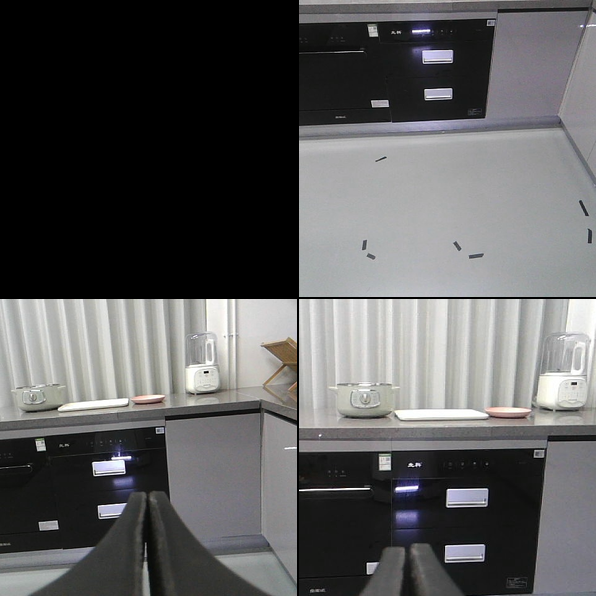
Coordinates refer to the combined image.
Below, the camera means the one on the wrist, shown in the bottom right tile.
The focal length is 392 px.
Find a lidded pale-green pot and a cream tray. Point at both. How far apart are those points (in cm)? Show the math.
Lidded pale-green pot: pixel (364, 399), depth ~ 157.1 cm
Cream tray: pixel (441, 414), depth ~ 169.3 cm
Offset across the image ~ 32.3 cm
Depth offset = 169.3 - 157.1 = 12.2 cm
Distance = sqrt(offset across the image**2 + depth offset**2) = sqrt(32.3**2 + 12.2**2) = 34.5 cm
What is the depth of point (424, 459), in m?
1.458
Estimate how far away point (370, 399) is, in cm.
157.5
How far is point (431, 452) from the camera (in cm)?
145.3
